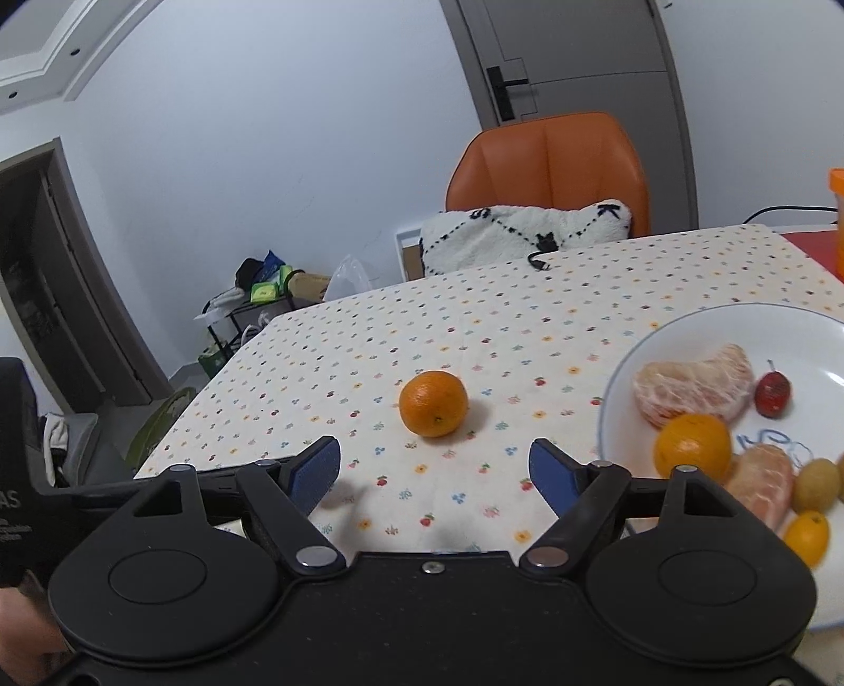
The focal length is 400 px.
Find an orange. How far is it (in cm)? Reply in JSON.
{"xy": [432, 401], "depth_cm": 23.6}
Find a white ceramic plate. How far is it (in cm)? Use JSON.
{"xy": [628, 437], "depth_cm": 16.9}
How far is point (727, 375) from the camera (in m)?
0.178
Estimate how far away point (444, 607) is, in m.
0.047
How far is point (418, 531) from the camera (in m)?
0.194
